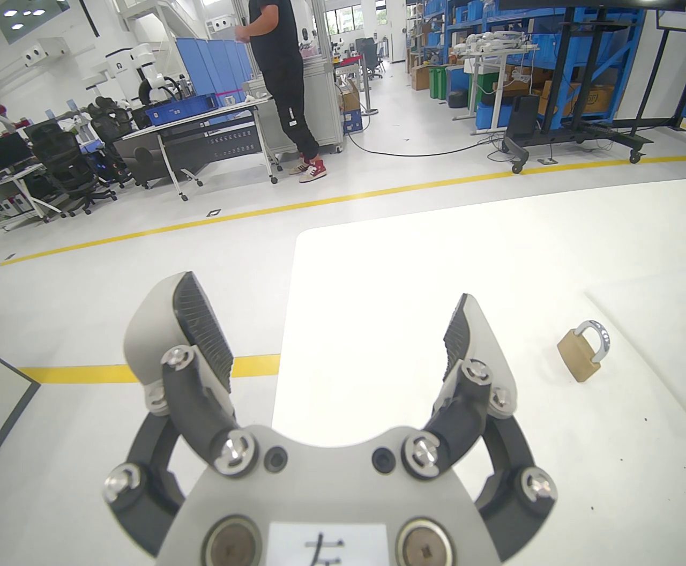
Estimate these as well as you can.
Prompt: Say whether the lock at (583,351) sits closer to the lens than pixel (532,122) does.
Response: Yep

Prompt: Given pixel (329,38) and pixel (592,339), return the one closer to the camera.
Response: Pixel (592,339), by the look of it.

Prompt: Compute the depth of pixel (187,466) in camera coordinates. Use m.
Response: Somewhere near 0.87m.

